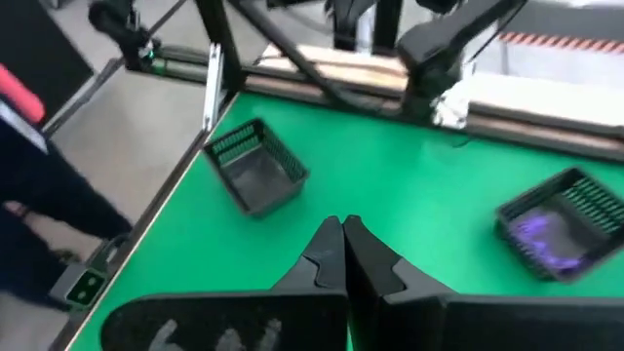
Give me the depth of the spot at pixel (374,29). It's about 922 mm away.
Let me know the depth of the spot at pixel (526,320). Roughly 36 mm from the viewpoint.
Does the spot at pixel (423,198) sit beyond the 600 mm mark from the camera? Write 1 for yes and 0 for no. 0
